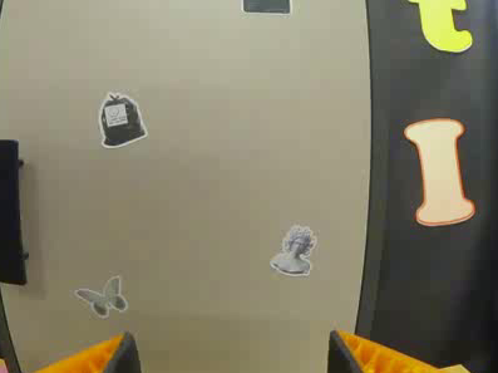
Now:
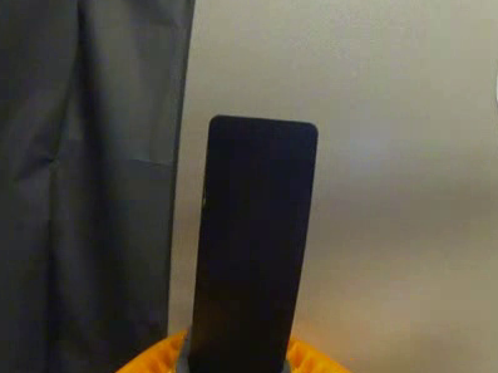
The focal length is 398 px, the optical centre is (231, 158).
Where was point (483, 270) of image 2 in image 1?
[101, 203]
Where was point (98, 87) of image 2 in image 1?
out of view
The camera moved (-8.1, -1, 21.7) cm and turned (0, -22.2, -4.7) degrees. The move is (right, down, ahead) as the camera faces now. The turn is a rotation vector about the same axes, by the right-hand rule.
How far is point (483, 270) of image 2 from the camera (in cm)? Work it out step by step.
Match in image 1: (101, 203)
Lens distortion: too large to triangulate
Estimated depth ≈ 12.8 cm
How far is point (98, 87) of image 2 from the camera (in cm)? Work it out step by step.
Match in image 1: out of view, so can't triangulate
Estimated depth ≈ 86.2 cm
